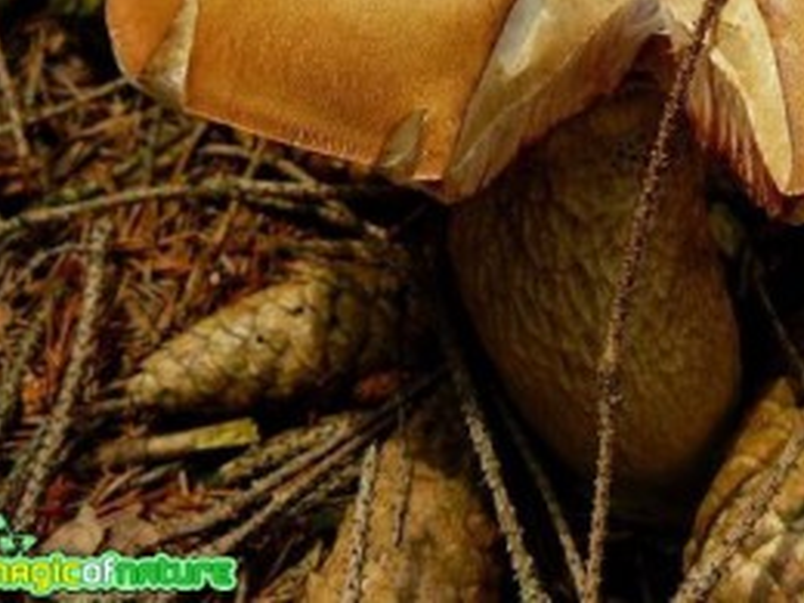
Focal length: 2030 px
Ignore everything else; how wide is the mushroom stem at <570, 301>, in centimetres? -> 4.6 centimetres
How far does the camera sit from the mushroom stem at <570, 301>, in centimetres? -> 37.2 centimetres
